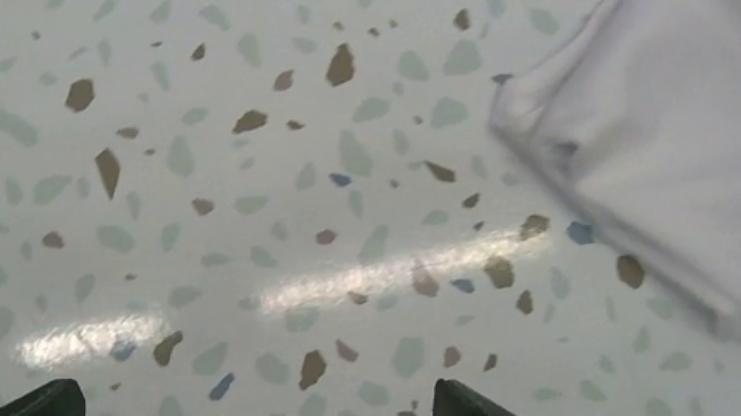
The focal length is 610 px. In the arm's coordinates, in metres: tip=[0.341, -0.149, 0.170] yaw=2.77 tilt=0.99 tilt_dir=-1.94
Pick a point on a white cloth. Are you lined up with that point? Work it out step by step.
White cloth: at (645, 120)
Spot straight below the gripper: (265, 387)
Error right in the image ≈ 0.206 m
Error up in the image ≈ 0.145 m
Image right, in the arm's axes = (cos(yaw), sin(yaw)) = (cos(2.77), sin(2.77)) = (-0.932, 0.363)
Image up, in the arm's axes = (-sin(yaw), cos(yaw)) = (-0.363, -0.932)
Move = error right × image right + error up × image up = 0.206 × (-0.932, 0.363) + 0.145 × (-0.363, -0.932) = (-0.245, -0.060) m
New position = tip + move = (0.341, -0.149) + (-0.245, -0.060) = (0.096, -0.209) m
Distance to move = √((-0.245)² + (-0.060)²) = 0.252 m
Lined up (within 0.02 m)? 0.252 ≥ 0.02, so no
